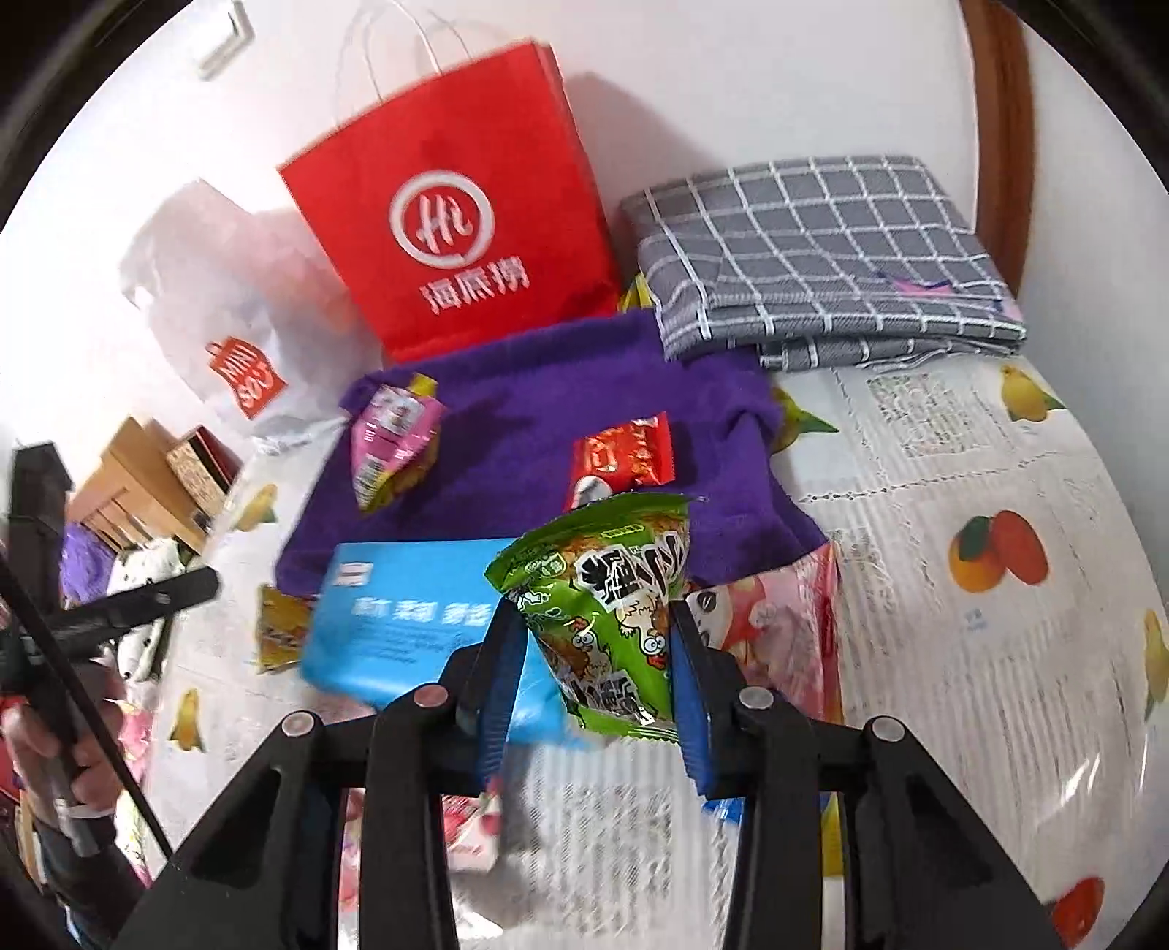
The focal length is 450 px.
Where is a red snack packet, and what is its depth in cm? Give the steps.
Location: (627, 457)
Edge pixels: (572, 472), (671, 446)
Span in the image = √((671 − 572)² + (472 − 446)²) = 102 px
Real span ≈ 6.2 cm
Distance = focal length × real span / span in the image = 450 × 6.2 / 102 = 27.4 cm
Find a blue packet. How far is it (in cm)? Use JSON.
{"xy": [400, 605], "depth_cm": 19.4}
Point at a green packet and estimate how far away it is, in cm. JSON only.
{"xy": [594, 579], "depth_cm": 10.8}
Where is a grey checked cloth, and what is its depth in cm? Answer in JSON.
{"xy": [813, 261], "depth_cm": 29.0}
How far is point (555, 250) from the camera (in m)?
0.310
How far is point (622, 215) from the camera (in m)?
0.377
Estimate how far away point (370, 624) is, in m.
0.191
